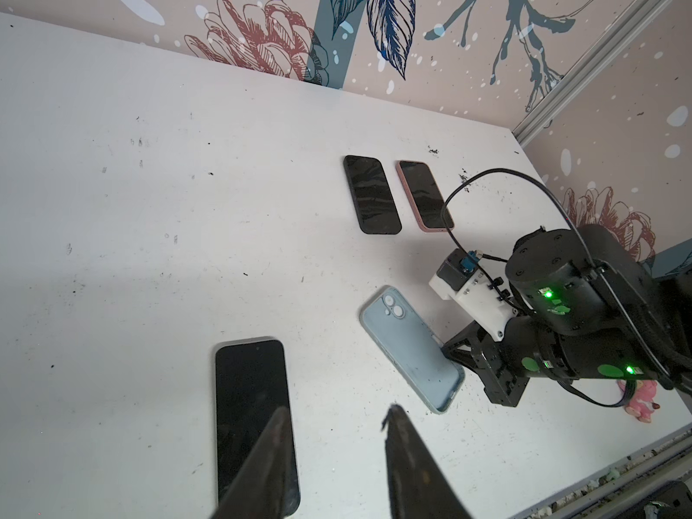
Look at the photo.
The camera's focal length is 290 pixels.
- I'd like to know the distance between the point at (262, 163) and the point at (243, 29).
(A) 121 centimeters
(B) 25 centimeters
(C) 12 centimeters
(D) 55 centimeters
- (B) 25 centimeters
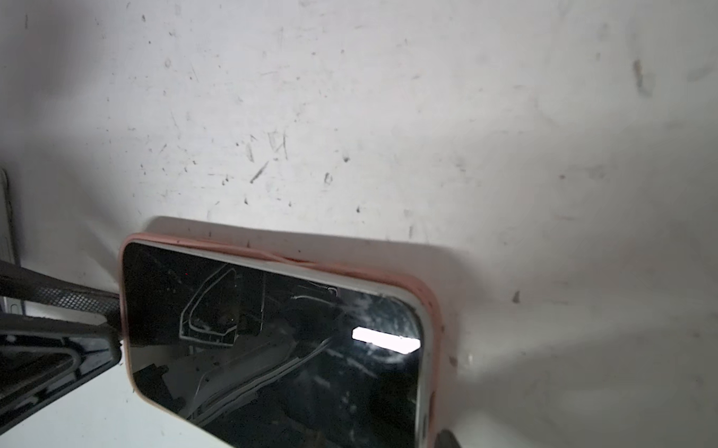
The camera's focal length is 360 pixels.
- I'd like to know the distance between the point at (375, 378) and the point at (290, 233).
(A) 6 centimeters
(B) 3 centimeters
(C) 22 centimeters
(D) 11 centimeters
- (A) 6 centimeters
